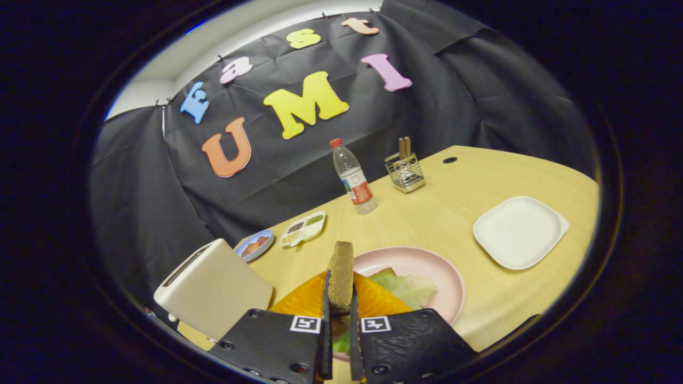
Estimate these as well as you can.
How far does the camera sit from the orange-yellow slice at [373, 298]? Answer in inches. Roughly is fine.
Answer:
About 4 in
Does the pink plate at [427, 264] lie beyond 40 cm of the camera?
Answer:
No
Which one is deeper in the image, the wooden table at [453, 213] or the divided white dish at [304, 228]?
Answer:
The divided white dish
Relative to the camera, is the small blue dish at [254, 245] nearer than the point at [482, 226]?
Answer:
No
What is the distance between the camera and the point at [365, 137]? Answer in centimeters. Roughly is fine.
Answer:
About 78 cm
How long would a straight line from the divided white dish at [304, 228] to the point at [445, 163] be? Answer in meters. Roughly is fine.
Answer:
About 0.57 m
